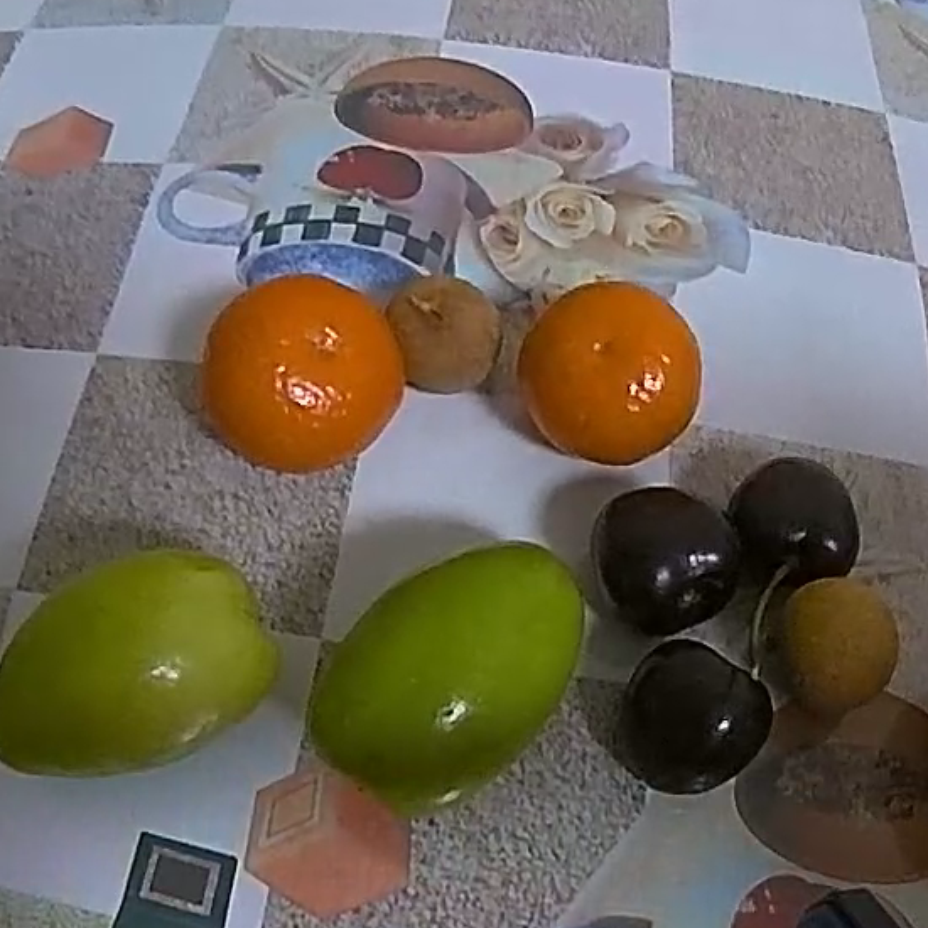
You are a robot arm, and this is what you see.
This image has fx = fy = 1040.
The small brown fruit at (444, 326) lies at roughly 20.4 cm from the camera.
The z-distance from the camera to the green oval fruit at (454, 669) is 16.4 cm.
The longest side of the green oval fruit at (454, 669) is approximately 5.1 cm.
